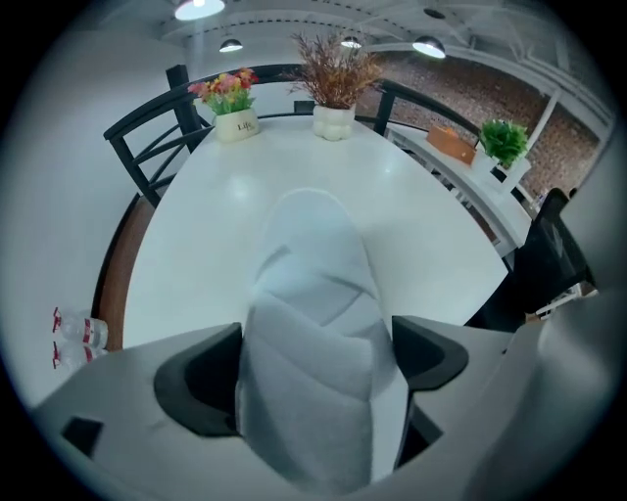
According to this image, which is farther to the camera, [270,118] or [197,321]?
[270,118]

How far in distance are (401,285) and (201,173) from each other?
0.405 meters

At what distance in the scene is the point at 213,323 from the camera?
0.387 feet

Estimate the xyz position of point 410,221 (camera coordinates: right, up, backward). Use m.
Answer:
(0.145, 0.046, -0.205)

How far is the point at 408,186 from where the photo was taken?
25.6 centimetres

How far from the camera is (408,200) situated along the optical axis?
0.232m

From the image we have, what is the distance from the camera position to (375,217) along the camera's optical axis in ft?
0.660

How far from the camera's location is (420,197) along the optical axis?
24.3cm

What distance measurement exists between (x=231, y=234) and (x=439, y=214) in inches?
13.39

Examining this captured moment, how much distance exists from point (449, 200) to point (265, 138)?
0.485m

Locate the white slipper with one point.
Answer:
(311, 278)

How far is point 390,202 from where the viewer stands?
0.224 metres

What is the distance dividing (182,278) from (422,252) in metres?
0.305

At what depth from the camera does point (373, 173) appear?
26.6cm

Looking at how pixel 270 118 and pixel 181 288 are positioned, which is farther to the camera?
pixel 270 118

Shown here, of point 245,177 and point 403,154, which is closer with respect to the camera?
point 245,177

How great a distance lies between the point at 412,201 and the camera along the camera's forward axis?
0.233 meters

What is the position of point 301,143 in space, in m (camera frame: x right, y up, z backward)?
(-0.041, 0.273, -0.321)
